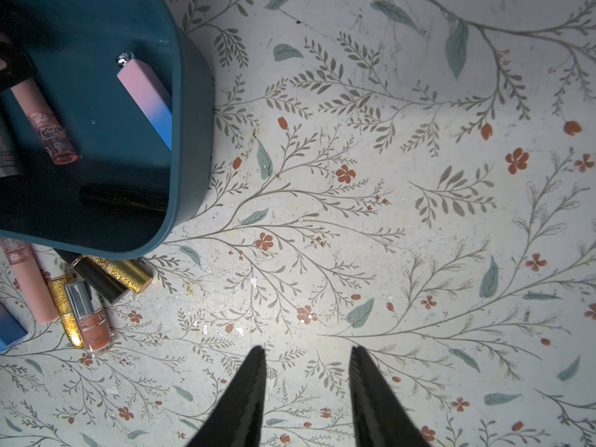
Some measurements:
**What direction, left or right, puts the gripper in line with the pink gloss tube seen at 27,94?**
Left

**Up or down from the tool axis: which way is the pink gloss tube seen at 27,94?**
Up

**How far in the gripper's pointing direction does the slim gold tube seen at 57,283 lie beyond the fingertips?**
~12.9 cm

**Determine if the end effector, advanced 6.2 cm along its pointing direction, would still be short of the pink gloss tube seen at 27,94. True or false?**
True

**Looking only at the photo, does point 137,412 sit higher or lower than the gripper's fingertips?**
Lower

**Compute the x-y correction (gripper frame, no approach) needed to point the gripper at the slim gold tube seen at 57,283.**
Left 25.1 cm, then down 7.5 cm

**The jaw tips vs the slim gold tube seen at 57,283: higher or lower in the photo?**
Lower

